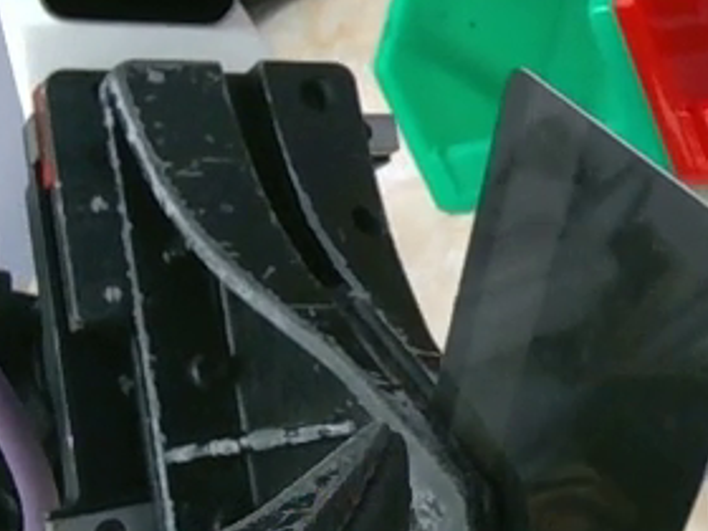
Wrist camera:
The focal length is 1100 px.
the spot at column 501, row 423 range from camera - 155 millimeters
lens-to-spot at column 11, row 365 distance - 278 millimeters
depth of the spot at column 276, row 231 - 210 millimeters
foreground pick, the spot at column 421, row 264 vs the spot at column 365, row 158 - the spot at column 365, row 158
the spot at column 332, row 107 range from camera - 234 millimeters
